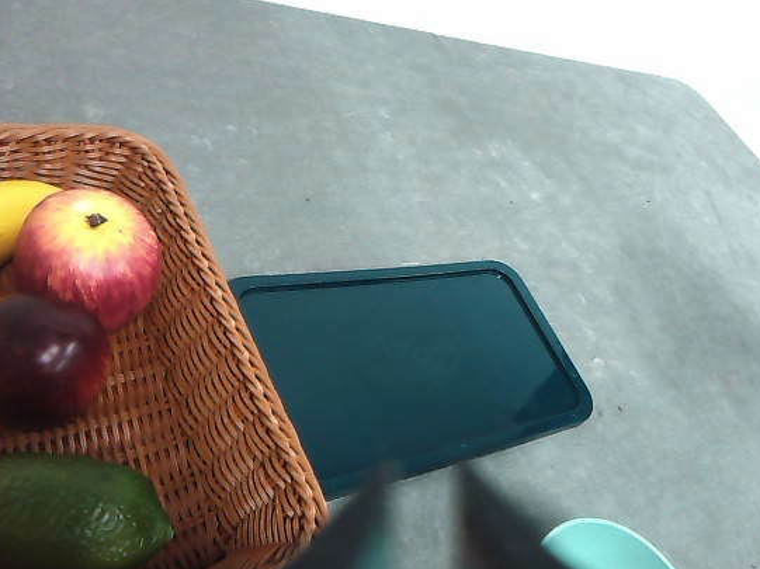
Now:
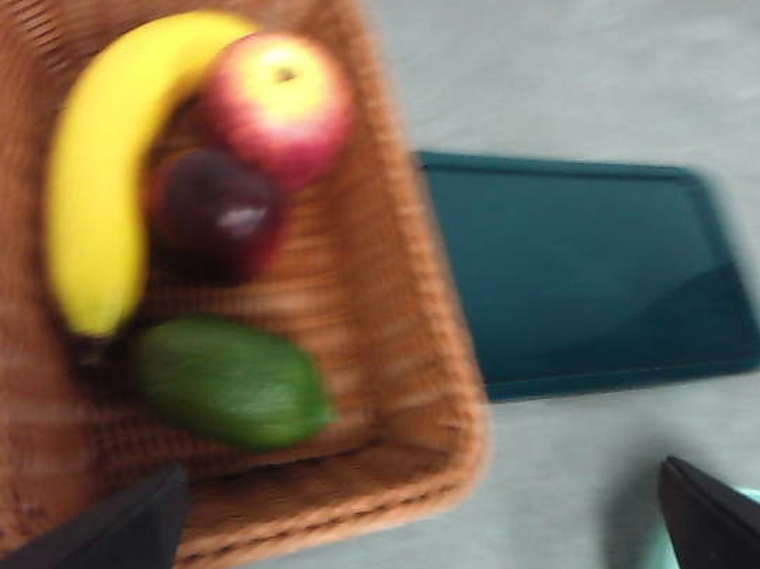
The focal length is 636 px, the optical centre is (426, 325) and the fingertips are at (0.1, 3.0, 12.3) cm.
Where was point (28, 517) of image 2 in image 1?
out of view
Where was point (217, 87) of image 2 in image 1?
[32, 238]
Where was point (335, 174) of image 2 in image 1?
[160, 307]
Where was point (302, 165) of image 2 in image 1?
[121, 298]
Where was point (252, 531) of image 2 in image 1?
out of view
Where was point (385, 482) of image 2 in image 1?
out of view
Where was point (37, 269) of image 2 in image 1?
out of view
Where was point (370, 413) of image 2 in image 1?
[215, 526]
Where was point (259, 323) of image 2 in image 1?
[91, 460]
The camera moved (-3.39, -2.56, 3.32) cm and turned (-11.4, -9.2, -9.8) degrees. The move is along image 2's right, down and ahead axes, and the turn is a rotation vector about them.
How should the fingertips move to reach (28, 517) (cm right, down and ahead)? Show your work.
Match in image 1: out of view, so can't triangulate
Depth by eye: about 22.1 cm
Right of the camera = (x - centre x) * depth / focal length = (28 - 426) * 22.1 / 636 = -13.8 cm
Down from the camera = (y - centre y) * depth / focal length = (517 - 325) * 22.1 / 636 = 6.7 cm
Offset = (right, down, depth) - fingertips = (-13.8, 6.7, 22.1) - (0.1, 3.0, 12.3) = (-13.9, 3.7, 9.8) cm
Between the fingers? no
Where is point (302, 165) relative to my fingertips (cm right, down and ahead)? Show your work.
Match in image 1: (121, 298)
Lens distortion: small
With the camera's turn undone = (121, 298) rotated by (11.4, 9.2, 9.8) degrees = (249, 132)
Disparity in x = 249 - 302 = -53 px
Pixels from centre = 249 - 426 = -177 px
Depth = (focal length * move right - pixels from centre * move ahead) / disparity = (636 * (-3.39) - (-177) * 3.32) / (-53) = (-2156.04 - (-587.64)) / (-53) = -1568.4 / (-53) = 29.6 cm
Right of the camera = (x - centre x) * depth / focal length = (302 - 426) * 29.6 / 636 = -5.8 cm
Down from the camera = (y - centre y) * depth / focal length = (165 - 325) * 29.6 / 636 = -7.4 cm
Offset = (right, down, depth) - fingertips = (-5.8, -7.4, 29.6) - (0.1, 3.0, 12.3) = (-5.9, -10.4, 17.3) cm
Between the fingers? no
